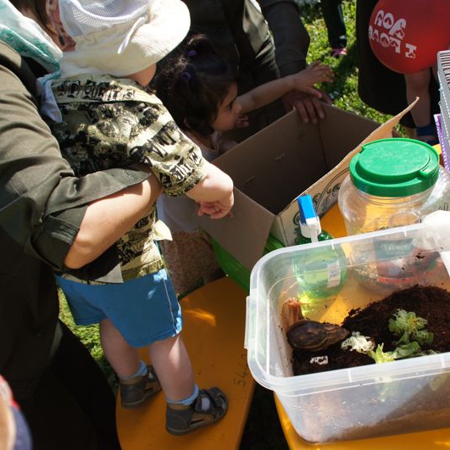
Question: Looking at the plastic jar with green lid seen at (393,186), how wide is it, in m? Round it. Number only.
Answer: 0.17

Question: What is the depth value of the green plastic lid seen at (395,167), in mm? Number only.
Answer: 1075

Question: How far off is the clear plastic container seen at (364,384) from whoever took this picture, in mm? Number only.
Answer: 890

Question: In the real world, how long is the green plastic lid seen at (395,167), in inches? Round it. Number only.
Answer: 5

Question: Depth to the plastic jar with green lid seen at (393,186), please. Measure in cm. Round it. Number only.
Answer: 105

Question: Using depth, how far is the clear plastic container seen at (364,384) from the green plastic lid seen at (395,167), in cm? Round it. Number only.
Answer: 34

